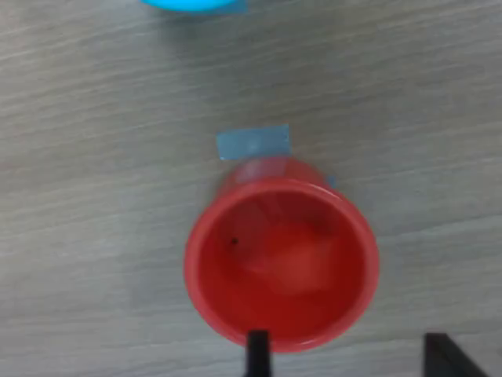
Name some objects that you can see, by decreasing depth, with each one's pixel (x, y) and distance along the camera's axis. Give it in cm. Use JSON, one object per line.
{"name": "blue tape piece", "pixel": [331, 180], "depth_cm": 29.6}
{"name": "red plastic cup", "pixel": [279, 250], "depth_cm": 29.2}
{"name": "blue tape piece", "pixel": [273, 140], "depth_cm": 28.9}

